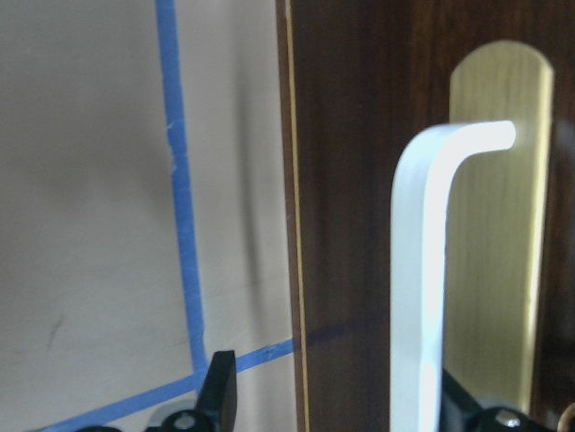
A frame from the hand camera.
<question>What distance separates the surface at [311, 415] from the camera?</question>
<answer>283 mm.</answer>
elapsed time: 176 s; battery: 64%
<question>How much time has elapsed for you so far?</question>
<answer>176 s have elapsed.</answer>
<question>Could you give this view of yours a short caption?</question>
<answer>A pale handle on dark wood, beside a blue-taped surface.</answer>
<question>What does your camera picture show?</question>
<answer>It shows a close-up of a pale handle and a gold-coloured plate on a dark wooden panel, beside a light surface with blue tape on it.</answer>
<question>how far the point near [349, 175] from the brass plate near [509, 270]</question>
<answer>102 mm.</answer>
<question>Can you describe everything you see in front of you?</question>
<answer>A pale, curved handle stands out in front of a dark brown wooden panel with a gold-coloured plate on it. To the left is a light grey surface marked with lines of blue tape. Dark gripper fingers show along the bottom edge.</answer>
